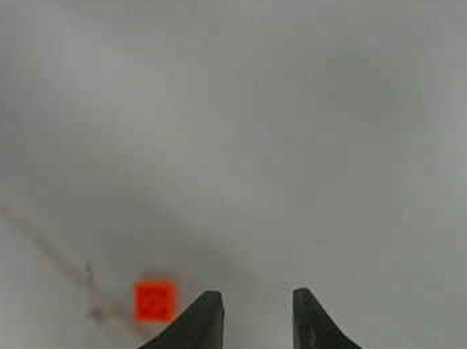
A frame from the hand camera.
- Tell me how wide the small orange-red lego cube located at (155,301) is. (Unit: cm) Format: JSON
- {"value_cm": 1.8}
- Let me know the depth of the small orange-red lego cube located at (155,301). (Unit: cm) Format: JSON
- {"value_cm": 22.5}
